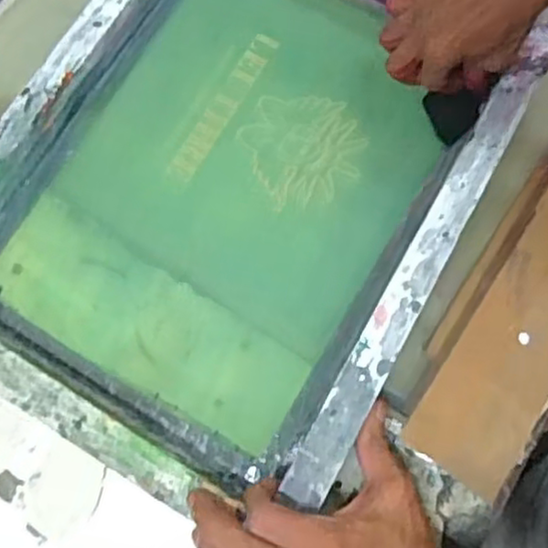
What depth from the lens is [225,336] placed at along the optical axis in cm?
53.1

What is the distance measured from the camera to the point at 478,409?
0.51 m

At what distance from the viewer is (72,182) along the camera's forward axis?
560 millimetres

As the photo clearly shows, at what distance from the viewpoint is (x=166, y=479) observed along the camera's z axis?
0.48m

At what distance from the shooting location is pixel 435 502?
498 mm

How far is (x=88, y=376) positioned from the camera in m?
0.53

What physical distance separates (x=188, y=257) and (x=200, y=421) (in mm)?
122

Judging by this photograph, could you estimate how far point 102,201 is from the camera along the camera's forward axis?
0.55 metres

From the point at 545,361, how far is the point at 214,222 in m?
0.27

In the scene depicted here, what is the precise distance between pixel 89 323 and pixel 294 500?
20.1cm

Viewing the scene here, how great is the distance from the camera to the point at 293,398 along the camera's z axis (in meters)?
0.52

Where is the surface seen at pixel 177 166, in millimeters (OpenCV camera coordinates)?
(-79, -91, 558)

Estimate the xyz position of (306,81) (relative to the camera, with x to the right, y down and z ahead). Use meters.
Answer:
(0.028, -0.164, 0.558)

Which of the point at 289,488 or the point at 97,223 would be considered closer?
the point at 289,488

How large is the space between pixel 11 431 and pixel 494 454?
1.146ft

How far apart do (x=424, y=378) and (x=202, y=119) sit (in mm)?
274

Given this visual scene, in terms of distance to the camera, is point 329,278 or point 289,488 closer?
point 289,488

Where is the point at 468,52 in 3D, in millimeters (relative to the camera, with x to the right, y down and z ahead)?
(143, -162, 469)

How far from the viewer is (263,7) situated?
1.878 feet

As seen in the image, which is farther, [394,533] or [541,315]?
[541,315]

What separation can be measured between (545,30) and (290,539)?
1.359 feet
